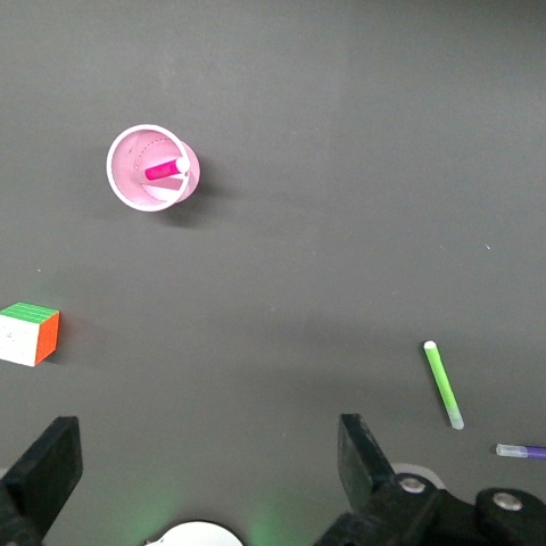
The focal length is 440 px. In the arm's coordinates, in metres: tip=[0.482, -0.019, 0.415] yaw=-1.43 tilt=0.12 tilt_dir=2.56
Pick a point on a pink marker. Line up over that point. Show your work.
Pink marker: pixel (165, 170)
Going straight down, the gripper lands at: (256, 268)
Offset right in the image ≈ -0.095 m
Offset up in the image ≈ 0.123 m
Image right, in the arm's axes = (cos(yaw), sin(yaw)) = (cos(-1.43), sin(-1.43)) = (0.140, -0.990)
Image up, in the arm's axes = (-sin(yaw), cos(yaw)) = (0.990, 0.140)
Move = offset right × image right + offset up × image up = -0.095 × (0.140, -0.990) + 0.123 × (0.990, 0.140) = (0.108, 0.111) m
New position = tip + move = (0.482, -0.019) + (0.108, 0.111) = (0.590, 0.092) m
Length of the move = √(0.108² + 0.111²) = 0.155 m
Lined up to begin with (within 0.02 m)? 0.155 ≥ 0.02, so no
